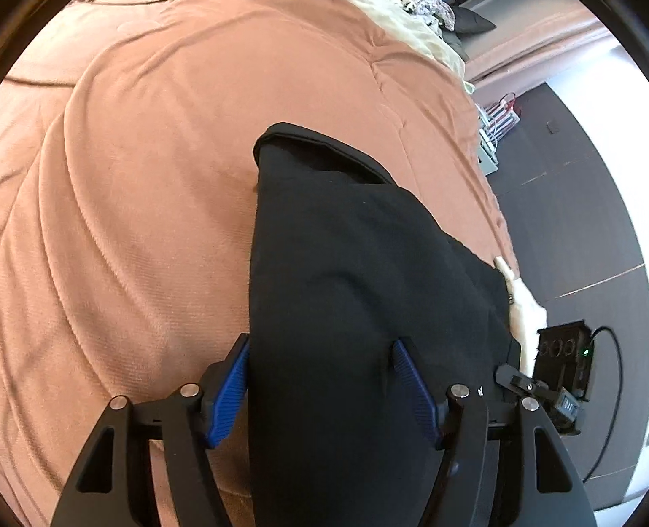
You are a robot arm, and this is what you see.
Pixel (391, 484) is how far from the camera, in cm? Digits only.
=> 9.2
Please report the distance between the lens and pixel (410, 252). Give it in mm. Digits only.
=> 150
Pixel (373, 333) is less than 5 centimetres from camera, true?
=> Nope
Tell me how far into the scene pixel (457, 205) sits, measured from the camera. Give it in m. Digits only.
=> 0.386
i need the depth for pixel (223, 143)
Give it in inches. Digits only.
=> 6.1
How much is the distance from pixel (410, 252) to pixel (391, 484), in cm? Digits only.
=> 13.4
